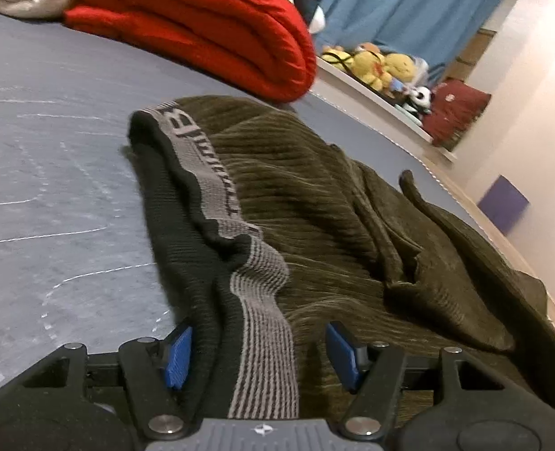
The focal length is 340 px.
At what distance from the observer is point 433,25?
1.685m

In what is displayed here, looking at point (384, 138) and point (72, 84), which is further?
point (384, 138)

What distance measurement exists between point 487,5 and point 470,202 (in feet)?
5.232

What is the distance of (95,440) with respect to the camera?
0.046 meters

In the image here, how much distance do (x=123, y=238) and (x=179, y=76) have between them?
477 millimetres

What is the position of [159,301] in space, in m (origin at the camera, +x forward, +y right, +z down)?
(0.158, -0.059, 0.038)

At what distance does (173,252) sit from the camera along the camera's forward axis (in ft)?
0.575

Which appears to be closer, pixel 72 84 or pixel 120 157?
pixel 120 157

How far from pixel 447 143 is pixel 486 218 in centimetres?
49.1

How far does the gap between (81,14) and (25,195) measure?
2.049 feet

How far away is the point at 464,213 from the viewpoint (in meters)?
1.075

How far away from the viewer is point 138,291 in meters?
0.156

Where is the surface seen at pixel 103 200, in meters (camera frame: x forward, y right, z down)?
(0.194, -0.111, -0.018)

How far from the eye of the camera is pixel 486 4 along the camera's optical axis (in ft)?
5.072

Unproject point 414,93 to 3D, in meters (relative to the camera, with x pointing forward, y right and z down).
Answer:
(1.458, 0.675, -0.654)

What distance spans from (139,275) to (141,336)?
3.8 centimetres

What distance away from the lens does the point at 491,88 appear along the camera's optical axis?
130.5 cm

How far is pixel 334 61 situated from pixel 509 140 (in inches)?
38.63

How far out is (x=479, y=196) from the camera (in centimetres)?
144.6

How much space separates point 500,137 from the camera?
140.3 cm

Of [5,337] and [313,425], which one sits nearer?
[313,425]

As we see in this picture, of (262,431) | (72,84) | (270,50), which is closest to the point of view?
(262,431)

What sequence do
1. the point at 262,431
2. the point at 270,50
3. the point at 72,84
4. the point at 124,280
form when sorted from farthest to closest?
the point at 270,50 > the point at 72,84 > the point at 124,280 > the point at 262,431
